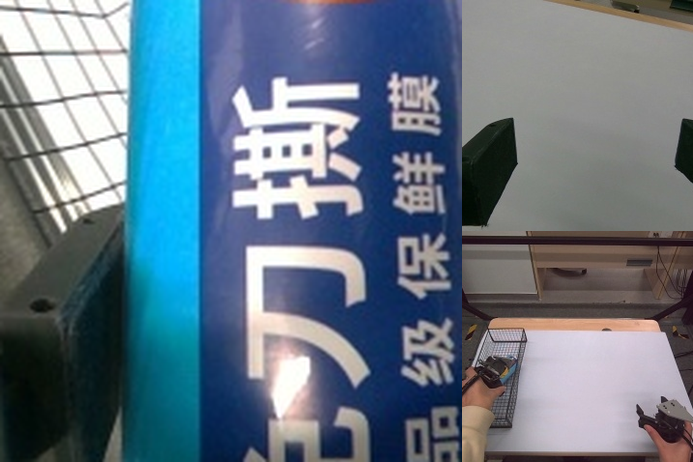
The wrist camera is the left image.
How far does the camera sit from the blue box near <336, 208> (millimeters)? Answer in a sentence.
The distance from the camera to the blue box near <336, 208> is 65 millimeters.

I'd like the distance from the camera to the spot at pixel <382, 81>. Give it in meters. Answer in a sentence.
The camera sees the spot at pixel <382, 81> at a depth of 0.066 meters.

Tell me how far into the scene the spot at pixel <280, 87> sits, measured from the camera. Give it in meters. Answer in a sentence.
In camera coordinates, the spot at pixel <280, 87> has a depth of 0.067 meters.

